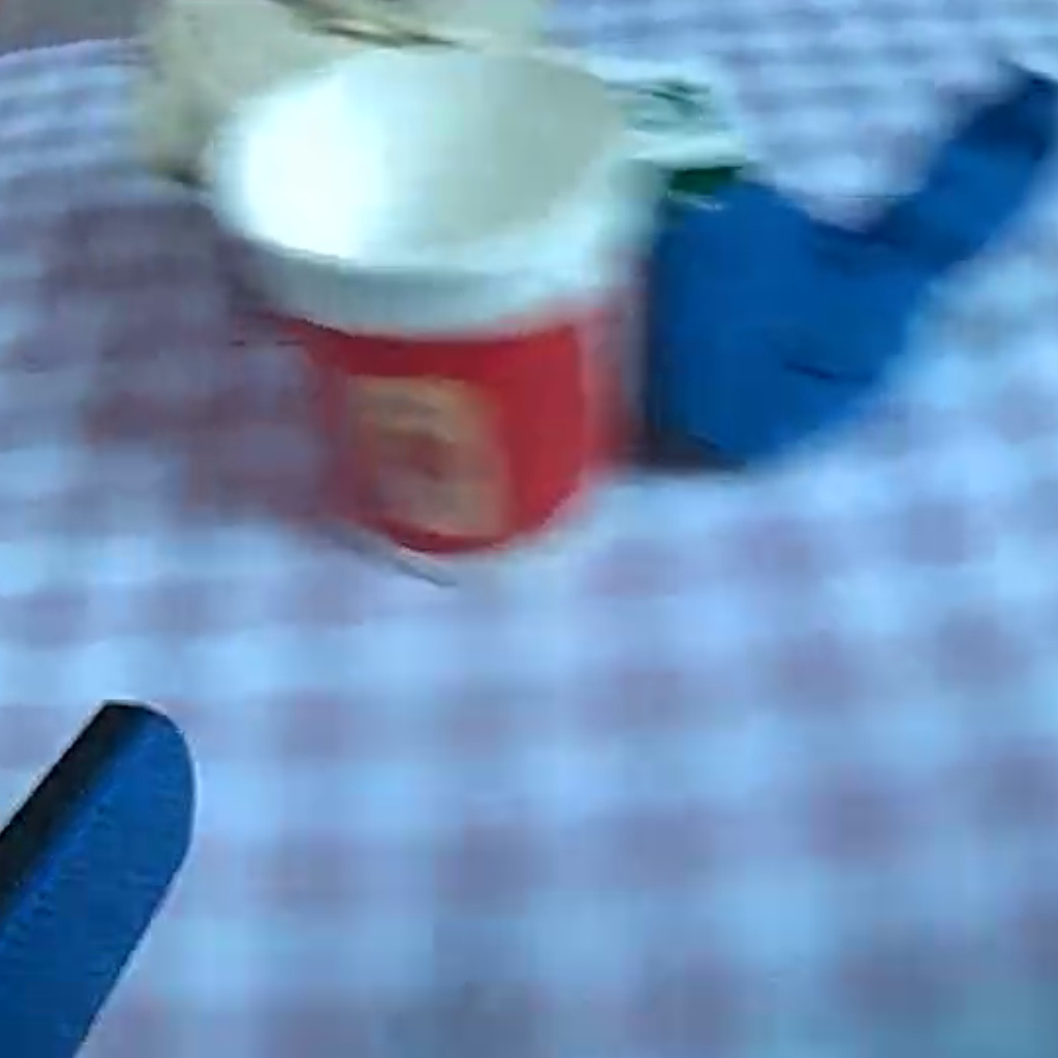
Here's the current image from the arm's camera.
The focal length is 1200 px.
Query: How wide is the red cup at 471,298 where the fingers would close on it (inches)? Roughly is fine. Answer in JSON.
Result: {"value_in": 2}
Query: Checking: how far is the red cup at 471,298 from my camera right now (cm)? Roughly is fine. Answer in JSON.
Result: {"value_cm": 17}
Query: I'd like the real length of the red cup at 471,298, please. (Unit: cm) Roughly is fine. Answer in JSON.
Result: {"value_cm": 9}
